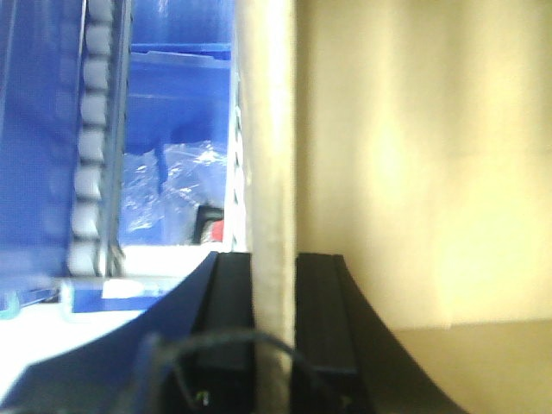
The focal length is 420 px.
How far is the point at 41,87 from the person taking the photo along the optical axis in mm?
337

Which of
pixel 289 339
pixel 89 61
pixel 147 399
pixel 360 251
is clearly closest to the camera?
pixel 147 399

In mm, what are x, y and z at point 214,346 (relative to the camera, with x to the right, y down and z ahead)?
(-10, 29, 80)

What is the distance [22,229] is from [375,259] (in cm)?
25.8

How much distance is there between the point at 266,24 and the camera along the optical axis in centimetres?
7.8

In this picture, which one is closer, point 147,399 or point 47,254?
point 147,399

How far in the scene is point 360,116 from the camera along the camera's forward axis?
285mm

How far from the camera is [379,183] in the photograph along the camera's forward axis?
285 mm

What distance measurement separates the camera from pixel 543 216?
0.292 meters

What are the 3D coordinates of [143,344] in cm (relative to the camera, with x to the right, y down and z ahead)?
(-2.1, 2.6, 7.3)

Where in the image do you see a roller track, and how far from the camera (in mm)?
(90, 129), 418 mm

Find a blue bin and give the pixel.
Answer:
[172,86]

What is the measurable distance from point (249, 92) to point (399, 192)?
8.88 inches

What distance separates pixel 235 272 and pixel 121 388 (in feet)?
0.148

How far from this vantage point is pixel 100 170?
415 millimetres

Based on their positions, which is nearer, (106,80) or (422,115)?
(422,115)

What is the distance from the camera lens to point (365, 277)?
11.09 inches

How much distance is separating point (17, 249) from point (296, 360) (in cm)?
30.4

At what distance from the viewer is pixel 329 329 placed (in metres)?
0.082
